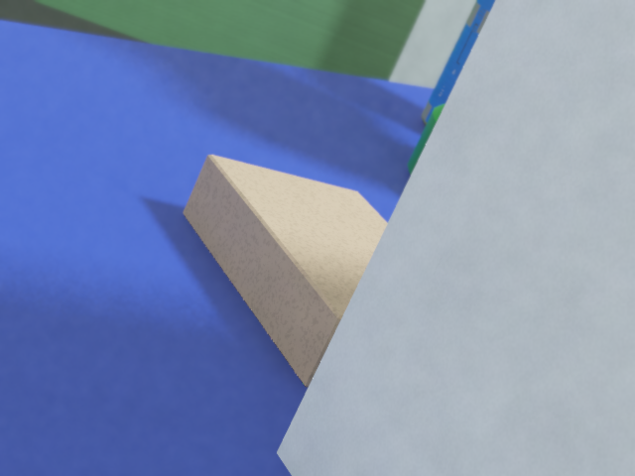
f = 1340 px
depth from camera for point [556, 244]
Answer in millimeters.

approximately 262 mm

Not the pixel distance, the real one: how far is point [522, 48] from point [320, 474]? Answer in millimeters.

approximately 109 mm

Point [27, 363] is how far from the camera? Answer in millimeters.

approximately 316 mm

